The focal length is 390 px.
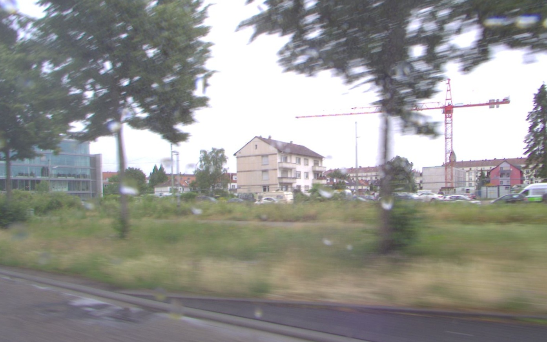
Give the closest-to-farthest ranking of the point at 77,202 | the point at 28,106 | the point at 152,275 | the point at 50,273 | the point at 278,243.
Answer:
the point at 152,275 → the point at 50,273 → the point at 278,243 → the point at 28,106 → the point at 77,202

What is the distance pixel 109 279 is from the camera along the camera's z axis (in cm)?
768

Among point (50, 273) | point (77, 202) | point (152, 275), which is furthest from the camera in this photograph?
point (77, 202)

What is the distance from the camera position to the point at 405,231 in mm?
7955

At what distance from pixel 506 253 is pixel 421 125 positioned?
3.90 m

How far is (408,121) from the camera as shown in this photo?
10003 millimetres

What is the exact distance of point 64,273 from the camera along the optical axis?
8573mm

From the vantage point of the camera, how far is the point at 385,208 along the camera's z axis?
324 inches

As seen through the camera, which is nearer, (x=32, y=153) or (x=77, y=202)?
(x=32, y=153)

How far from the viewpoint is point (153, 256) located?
330 inches

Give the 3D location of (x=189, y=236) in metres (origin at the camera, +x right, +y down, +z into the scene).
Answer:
(-3.06, 2.32, 14.43)

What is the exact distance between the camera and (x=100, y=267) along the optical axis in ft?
27.9

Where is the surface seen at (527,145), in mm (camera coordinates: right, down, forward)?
(44368, -4419, 63724)

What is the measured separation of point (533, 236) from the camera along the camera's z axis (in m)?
9.49

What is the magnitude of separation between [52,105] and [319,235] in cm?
910

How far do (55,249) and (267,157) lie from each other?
64.2 metres

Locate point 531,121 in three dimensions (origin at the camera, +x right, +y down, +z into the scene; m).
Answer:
(44.31, -8.32, 63.13)

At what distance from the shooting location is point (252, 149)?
7666 cm

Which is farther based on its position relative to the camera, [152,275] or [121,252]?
[121,252]

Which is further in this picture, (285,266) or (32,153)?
(32,153)

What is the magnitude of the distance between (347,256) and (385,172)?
1993 millimetres

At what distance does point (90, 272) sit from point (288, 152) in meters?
67.0

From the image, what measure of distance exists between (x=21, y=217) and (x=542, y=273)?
21.8 metres
